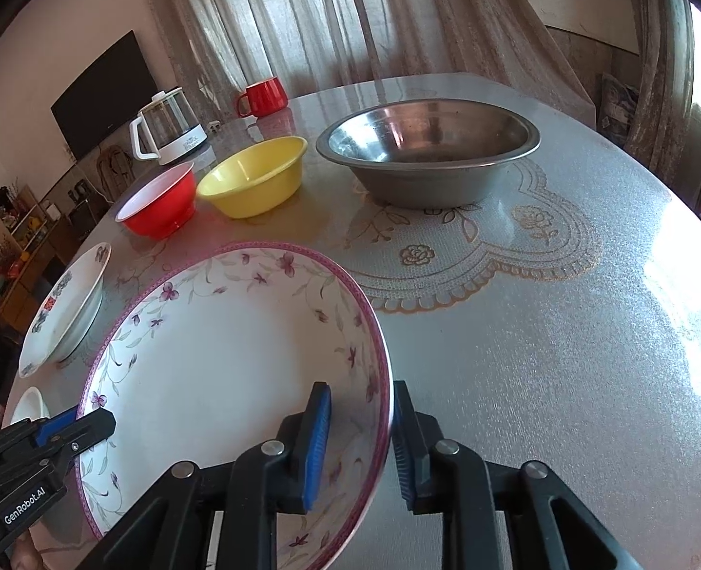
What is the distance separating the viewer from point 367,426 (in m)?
0.105

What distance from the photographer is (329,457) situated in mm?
107

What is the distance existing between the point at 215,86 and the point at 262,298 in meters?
1.922

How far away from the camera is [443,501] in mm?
59

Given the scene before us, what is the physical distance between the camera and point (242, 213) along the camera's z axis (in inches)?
10.08

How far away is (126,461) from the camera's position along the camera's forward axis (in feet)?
0.392

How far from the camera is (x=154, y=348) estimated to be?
0.173 m

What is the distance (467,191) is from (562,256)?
0.077m

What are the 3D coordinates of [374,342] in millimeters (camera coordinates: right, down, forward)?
(9, 22, 116)

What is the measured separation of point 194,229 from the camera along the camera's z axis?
288mm

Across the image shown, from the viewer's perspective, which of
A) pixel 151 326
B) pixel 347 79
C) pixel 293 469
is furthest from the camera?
pixel 347 79

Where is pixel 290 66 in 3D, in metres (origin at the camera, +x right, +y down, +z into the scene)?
(-0.355, -1.287, 1.383)

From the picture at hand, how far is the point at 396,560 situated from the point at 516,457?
0.212 ft

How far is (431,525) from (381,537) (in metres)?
0.020

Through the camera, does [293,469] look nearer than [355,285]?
Yes

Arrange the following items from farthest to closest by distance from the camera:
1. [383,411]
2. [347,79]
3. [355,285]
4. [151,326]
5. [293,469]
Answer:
1. [347,79]
2. [151,326]
3. [355,285]
4. [383,411]
5. [293,469]

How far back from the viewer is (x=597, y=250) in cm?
15.3

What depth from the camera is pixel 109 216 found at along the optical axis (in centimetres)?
49.2

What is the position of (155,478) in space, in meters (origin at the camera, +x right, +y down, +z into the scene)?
(-0.109, 0.102, 0.113)

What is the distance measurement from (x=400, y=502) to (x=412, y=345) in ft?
0.245

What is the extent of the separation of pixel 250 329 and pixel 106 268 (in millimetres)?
317

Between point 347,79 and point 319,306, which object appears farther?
point 347,79

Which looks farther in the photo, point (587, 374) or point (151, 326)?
point (151, 326)
